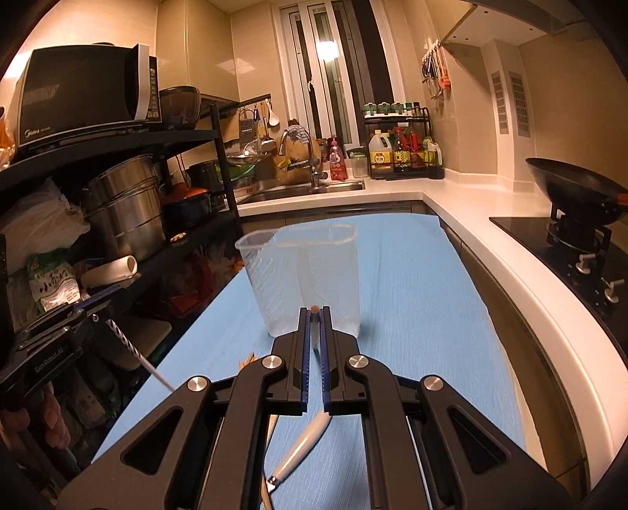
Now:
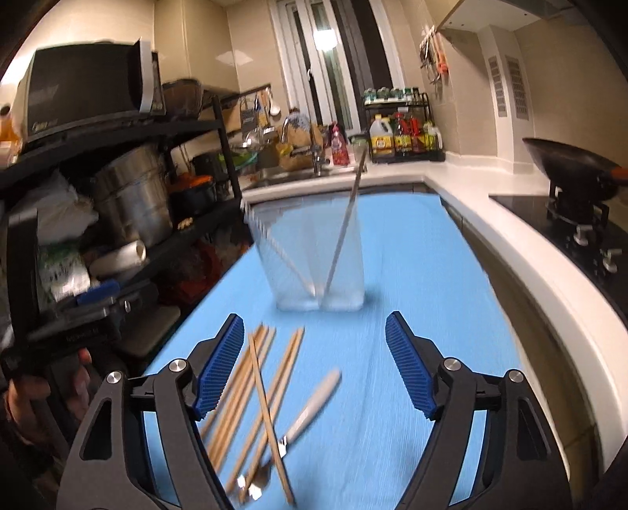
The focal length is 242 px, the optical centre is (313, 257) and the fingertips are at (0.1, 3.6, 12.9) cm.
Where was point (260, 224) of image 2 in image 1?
[251, 249]
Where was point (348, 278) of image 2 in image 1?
[343, 307]
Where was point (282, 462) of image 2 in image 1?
[270, 501]
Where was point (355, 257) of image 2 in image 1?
[351, 284]
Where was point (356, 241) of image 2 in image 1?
[352, 266]
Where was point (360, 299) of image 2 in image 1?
[356, 329]
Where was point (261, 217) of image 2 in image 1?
[253, 240]
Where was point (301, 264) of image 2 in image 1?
[294, 291]
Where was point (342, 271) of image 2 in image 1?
[337, 299]
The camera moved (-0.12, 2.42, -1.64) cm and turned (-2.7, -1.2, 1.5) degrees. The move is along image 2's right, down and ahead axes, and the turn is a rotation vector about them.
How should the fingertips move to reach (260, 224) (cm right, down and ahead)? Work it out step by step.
In image 1: (251, 249)
Lens distortion: too large to triangulate
Depth by eye: about 31.4 cm
Right of the camera: about -7.2 cm
Down from the camera: about -4.4 cm
From the fingertips = (right, down, depth) - fingertips = (-7.2, -4.4, 31.4) - (0.1, 3.6, 12.9) = (-7.3, -8.0, 18.5) cm
If I closed now, would that point be between the fingertips? no
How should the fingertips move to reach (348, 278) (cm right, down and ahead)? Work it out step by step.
In image 1: (343, 307)
Lens distortion: too large to triangulate
Depth by eye: about 32.9 cm
Right of the camera = (x - centre x) * depth / focal length = (348 - 313) * 32.9 / 242 = 4.8 cm
Down from the camera = (y - centre y) * depth / focal length = (278 - 257) * 32.9 / 242 = 2.9 cm
From the fingertips = (right, down, depth) - fingertips = (4.8, 2.9, 32.9) - (0.1, 3.6, 12.9) = (4.7, -0.7, 20.0) cm
If I closed now, would that point be between the fingertips? no
